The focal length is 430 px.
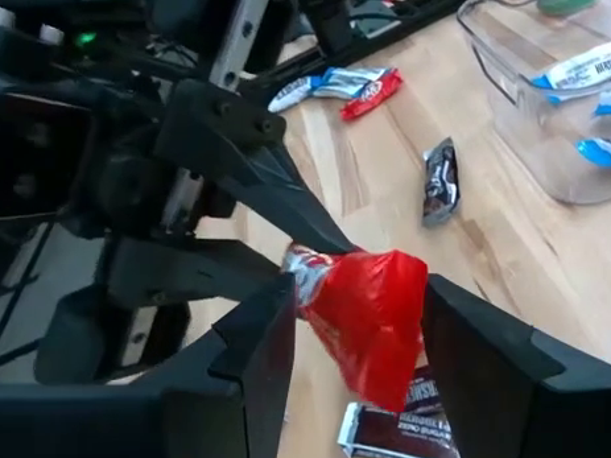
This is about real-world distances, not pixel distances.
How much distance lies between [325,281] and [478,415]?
0.177 ft

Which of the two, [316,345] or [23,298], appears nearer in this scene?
[316,345]

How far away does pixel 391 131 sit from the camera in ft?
1.463

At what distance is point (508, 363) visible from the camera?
65 mm

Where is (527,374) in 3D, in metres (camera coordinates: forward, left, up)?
(0.061, -0.032, -0.021)

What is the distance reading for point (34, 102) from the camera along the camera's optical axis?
139mm

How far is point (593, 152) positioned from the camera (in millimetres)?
288

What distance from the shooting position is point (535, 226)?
0.297 m

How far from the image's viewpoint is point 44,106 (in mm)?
142

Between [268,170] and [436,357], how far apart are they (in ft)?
0.295

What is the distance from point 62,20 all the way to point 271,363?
0.679 feet

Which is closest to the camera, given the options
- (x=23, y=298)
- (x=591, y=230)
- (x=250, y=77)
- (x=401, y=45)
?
(x=591, y=230)

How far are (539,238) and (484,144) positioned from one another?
0.377ft

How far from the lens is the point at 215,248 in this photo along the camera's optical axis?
0.176 m

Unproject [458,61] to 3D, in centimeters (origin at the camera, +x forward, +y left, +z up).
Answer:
(47.6, -17.5, 19.1)

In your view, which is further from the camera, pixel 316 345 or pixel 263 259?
pixel 316 345

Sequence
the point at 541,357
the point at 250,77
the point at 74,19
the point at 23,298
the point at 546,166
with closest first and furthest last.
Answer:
the point at 541,357 → the point at 74,19 → the point at 546,166 → the point at 250,77 → the point at 23,298

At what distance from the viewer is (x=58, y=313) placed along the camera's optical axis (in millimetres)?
180

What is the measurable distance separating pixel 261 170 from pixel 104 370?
0.367ft

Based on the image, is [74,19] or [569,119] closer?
[74,19]

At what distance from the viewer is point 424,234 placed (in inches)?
13.28

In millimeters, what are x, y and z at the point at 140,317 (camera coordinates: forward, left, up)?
(188, 70, -38)

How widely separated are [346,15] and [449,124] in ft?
0.809
